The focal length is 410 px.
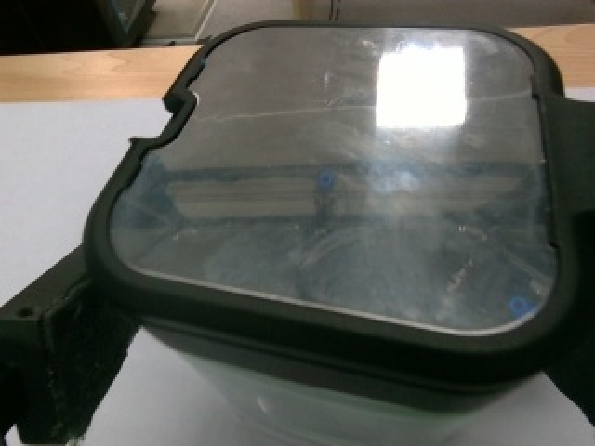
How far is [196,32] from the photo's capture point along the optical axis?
1.61m

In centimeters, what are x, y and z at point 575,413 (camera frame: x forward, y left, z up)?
(11.8, -8.0, -5.5)

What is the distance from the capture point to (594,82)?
230 mm

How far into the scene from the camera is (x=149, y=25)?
5.523 ft

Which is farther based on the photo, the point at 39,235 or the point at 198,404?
the point at 39,235

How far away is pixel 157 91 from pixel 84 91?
57 millimetres

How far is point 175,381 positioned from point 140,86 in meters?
0.22

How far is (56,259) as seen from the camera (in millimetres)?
171

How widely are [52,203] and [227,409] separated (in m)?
0.13

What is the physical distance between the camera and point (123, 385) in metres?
0.14

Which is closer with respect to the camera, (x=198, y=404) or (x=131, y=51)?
(x=198, y=404)

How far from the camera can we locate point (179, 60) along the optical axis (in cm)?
29.2

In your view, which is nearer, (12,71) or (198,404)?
(198,404)

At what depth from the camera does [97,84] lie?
28.6 centimetres

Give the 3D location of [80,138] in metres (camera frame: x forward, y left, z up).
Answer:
(0.220, 0.120, 0.047)

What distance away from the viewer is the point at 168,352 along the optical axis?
142 millimetres

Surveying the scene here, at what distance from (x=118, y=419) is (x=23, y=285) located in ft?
0.25
